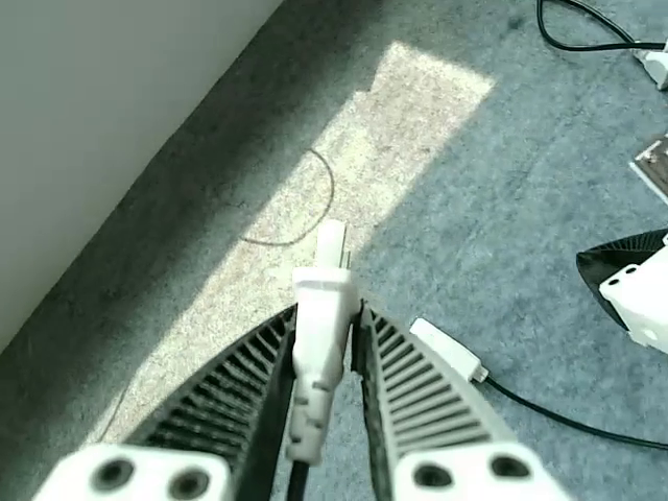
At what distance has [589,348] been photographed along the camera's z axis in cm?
31.2

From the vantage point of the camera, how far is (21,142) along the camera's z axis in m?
0.345

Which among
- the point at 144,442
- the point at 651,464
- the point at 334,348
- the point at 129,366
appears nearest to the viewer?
the point at 144,442

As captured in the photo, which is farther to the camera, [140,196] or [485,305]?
[140,196]

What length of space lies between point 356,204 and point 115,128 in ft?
0.702

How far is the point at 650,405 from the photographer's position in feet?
0.955

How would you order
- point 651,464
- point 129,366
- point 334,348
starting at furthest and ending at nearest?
point 129,366 > point 651,464 > point 334,348

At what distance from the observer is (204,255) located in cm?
43.7

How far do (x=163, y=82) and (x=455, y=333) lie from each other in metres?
0.323

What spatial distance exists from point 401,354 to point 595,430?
0.851 feet

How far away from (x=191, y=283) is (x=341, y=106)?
0.215 m

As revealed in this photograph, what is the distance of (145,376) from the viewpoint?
16.37 inches

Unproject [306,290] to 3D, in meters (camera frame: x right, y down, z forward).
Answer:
(-0.006, 0.010, 0.110)

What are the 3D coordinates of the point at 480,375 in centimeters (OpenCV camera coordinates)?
(9.9, 8.5, 32.0)

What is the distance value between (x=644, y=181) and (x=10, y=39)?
44.3cm

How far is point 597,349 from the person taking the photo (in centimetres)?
31.1

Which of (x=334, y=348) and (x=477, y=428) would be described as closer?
(x=477, y=428)

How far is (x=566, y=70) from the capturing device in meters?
0.382

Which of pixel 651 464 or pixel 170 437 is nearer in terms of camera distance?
pixel 170 437

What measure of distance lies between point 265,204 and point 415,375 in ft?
1.152

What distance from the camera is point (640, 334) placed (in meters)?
0.219

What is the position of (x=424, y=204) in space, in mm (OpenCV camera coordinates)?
(74, -37, 384)

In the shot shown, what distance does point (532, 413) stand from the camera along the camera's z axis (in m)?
0.311
